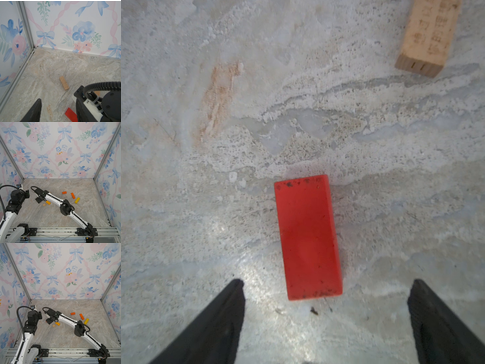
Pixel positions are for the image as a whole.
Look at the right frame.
Q1. How far is it, along the gripper's heading, from the fingertips to the red block at (307,235)? Roughly is fine.
A1. ~3cm.

